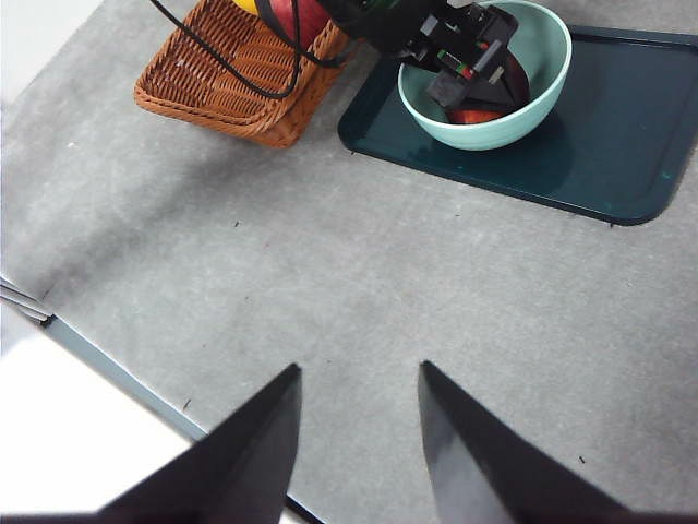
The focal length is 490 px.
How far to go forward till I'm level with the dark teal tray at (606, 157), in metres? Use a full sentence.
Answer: Depth-wise, along the approach, the dark teal tray at (606, 157) lies in front of the fingers by 0.243 m.
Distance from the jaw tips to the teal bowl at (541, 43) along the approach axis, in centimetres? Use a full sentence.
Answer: Along the gripper's pointing direction, the teal bowl at (541, 43) lies ahead of the fingertips by 28.7 cm.
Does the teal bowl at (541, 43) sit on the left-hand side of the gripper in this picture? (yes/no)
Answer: no
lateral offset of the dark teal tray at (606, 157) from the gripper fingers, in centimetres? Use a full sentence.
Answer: I need to move sideways to line up with the dark teal tray at (606, 157), and the move is 17.3 cm to the right.
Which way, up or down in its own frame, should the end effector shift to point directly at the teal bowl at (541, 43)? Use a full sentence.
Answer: To aim directly at the teal bowl at (541, 43), the end effector must shift, in its own frame, up.
